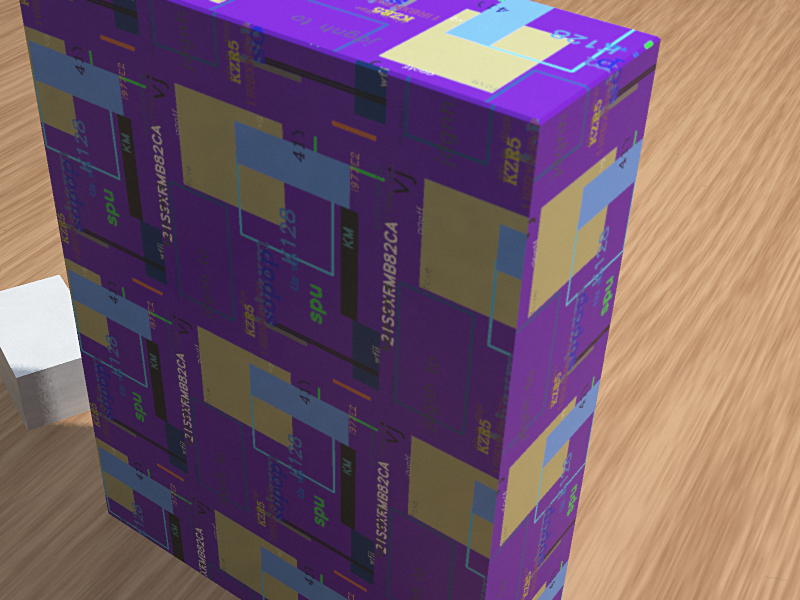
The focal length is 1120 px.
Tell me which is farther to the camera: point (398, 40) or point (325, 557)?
point (325, 557)

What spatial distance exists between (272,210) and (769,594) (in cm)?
24.5

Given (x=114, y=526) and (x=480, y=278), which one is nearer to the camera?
(x=480, y=278)

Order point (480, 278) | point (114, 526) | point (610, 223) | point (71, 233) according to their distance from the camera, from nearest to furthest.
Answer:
1. point (480, 278)
2. point (610, 223)
3. point (71, 233)
4. point (114, 526)

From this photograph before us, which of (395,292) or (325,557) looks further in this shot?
(325,557)

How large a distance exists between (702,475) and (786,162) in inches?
11.48

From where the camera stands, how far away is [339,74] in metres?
0.253

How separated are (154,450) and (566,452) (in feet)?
0.480

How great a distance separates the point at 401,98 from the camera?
24.6 centimetres

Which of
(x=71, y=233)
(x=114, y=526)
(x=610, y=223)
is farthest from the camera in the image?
(x=114, y=526)

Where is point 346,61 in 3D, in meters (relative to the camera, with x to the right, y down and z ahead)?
(-0.012, -0.053, 0.250)

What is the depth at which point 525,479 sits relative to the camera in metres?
0.304

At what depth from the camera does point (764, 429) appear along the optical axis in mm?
484

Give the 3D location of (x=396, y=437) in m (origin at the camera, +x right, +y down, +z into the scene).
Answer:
(-0.001, 0.037, 0.303)

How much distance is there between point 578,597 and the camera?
0.407 m

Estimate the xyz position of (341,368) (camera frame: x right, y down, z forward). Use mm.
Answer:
(-16, 19, 303)

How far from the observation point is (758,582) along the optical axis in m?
0.415

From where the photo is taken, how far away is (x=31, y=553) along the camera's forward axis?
415 mm

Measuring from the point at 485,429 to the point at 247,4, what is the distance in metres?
0.120

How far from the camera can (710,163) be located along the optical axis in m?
0.676

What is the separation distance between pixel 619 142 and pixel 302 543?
16.8cm

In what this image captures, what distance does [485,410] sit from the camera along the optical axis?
0.277m

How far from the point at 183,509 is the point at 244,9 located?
0.634 ft
